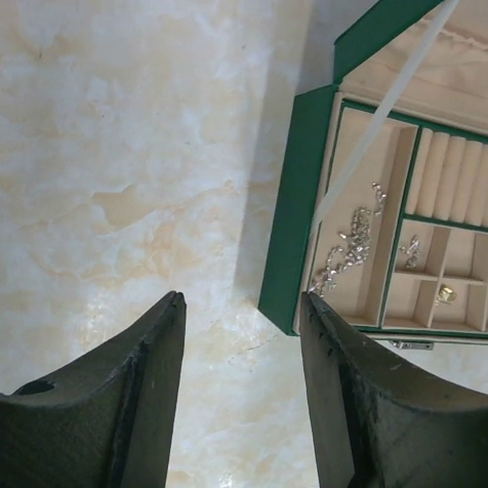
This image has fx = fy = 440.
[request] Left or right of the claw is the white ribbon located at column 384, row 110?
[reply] right
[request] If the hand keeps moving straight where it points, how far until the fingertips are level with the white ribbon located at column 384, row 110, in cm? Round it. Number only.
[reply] 18
